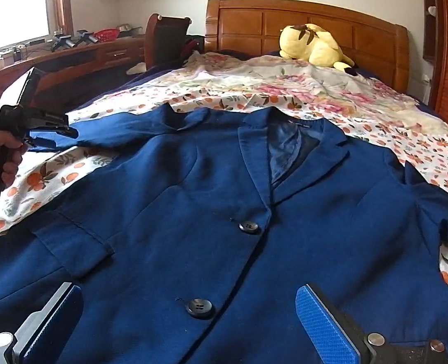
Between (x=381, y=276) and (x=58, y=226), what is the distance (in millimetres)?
316

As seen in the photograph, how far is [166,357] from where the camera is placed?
125 millimetres

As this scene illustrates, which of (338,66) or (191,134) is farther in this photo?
(338,66)

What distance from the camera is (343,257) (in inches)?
8.19

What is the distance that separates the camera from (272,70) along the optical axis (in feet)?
4.080

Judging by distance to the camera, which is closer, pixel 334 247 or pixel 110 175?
pixel 334 247

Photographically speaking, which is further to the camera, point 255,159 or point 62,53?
point 62,53

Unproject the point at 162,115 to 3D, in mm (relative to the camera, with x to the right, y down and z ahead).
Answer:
(-110, -123, 445)

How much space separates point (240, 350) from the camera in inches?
5.28

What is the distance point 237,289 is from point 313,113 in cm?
57.0

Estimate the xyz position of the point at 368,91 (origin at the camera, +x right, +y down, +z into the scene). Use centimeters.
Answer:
(73.8, -46.9, 107.5)

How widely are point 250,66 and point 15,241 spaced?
134.9 cm

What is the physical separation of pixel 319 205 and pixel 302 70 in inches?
44.86

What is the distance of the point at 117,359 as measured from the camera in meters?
0.119

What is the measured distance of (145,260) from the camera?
196 mm

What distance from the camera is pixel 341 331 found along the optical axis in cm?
7.0

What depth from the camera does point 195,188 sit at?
0.299m

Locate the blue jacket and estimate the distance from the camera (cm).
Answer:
[212, 228], 23.6 cm

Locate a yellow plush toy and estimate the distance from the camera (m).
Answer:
(311, 45), 1.282 m
